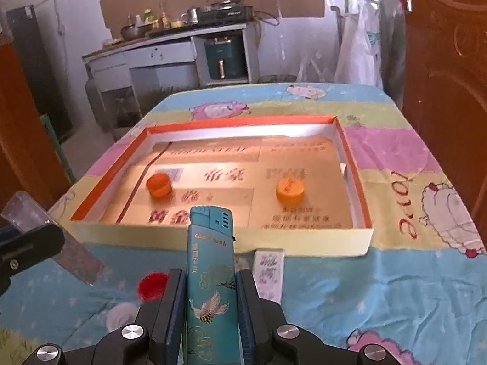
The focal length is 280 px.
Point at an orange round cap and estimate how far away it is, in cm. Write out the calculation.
Location: (291, 188)
Edge pixels: (275, 191), (303, 191)
Size in pixels = 303 - 275 = 28 px
Physical size ≈ 2.9 cm
Depth = focal length × physical size / size in pixels = 280 × 2.9 / 28 = 29.0 cm
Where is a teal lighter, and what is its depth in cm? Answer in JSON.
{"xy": [212, 321], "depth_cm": 10.7}
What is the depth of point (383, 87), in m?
1.302
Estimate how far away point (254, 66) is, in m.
1.679
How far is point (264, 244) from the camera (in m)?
0.232
